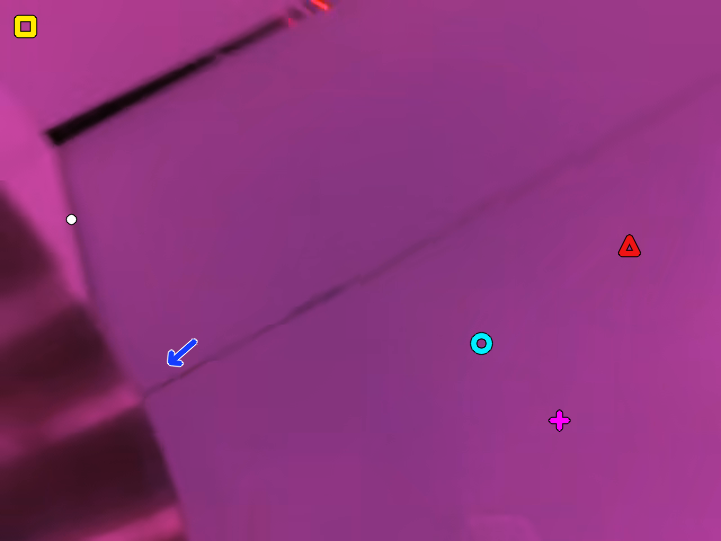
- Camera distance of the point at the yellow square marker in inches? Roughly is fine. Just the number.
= 28
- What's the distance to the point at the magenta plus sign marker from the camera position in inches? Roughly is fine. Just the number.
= 17
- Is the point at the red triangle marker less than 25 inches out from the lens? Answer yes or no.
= yes
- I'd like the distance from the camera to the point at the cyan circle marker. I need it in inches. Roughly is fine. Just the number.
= 19
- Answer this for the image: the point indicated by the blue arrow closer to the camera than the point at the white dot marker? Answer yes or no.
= yes
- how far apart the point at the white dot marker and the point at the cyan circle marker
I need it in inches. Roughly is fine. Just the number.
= 18
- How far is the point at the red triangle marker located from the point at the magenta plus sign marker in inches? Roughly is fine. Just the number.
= 6
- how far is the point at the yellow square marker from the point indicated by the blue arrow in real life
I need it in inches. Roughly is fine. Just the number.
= 16
